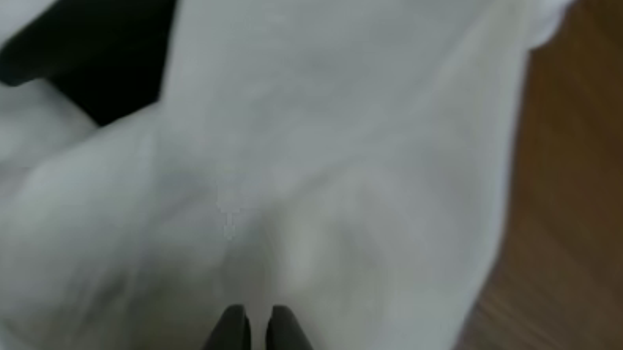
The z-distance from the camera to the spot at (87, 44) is 8.3 centimetres.
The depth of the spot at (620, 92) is 24.7 centimetres.
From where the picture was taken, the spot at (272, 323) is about 8.5 centimetres away.
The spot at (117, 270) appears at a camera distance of 10.3 centimetres.
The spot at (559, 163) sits 22.2 centimetres from the camera.
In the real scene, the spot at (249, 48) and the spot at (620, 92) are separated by 21.4 centimetres, point to point.
